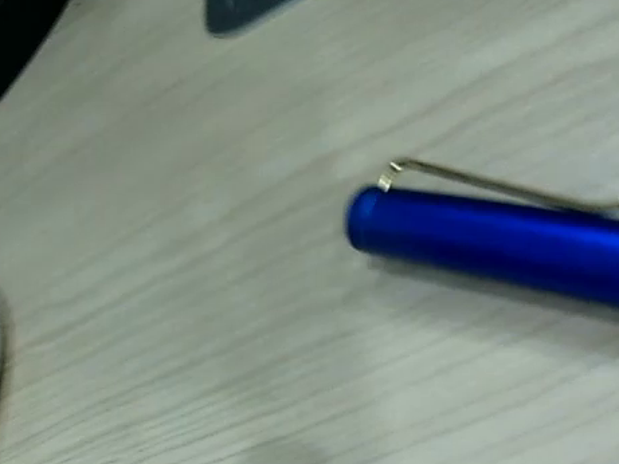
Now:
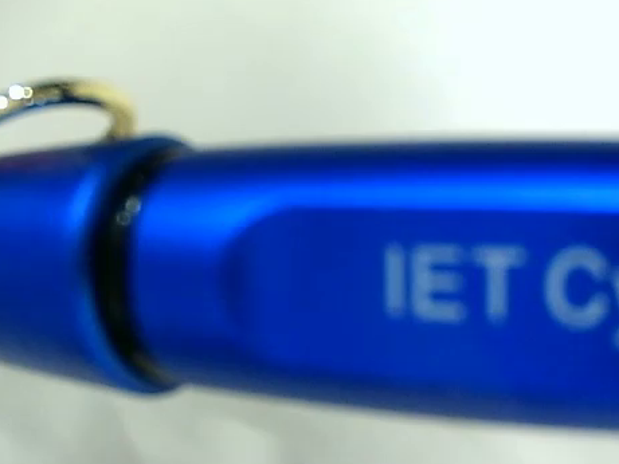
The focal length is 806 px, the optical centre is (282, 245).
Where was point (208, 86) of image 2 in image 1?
out of view
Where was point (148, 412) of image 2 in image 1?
[549, 317]
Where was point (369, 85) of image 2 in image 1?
out of view
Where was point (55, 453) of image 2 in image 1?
[460, 325]
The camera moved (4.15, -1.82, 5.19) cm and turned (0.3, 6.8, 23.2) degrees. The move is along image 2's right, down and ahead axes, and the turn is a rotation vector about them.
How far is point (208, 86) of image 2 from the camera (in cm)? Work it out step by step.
Same point in image 1: out of view, so can't triangulate
Depth by eye ≈ 7.8 cm
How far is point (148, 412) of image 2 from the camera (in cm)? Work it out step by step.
Same point in image 1: (549, 317)
Lens distortion: too large to triangulate
Depth by eye ≈ 7.2 cm
